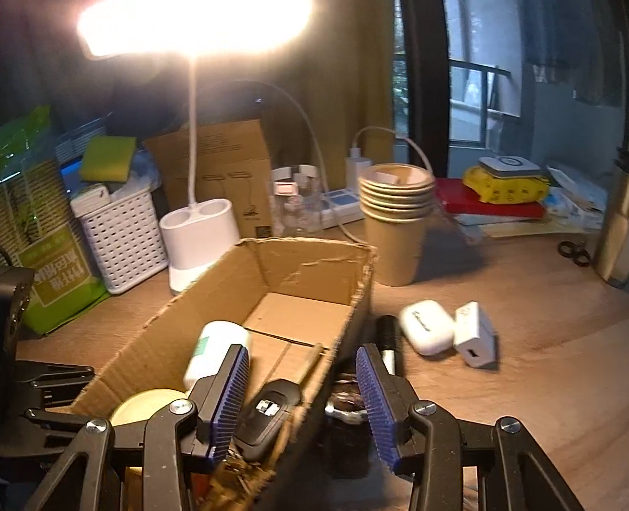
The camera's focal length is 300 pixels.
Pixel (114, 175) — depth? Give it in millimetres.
275 mm
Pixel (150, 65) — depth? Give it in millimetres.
354 mm
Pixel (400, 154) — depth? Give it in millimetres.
597 mm
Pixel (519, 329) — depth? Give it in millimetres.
228 mm
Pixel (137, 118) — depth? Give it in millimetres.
400 mm
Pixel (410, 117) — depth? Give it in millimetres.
535 mm
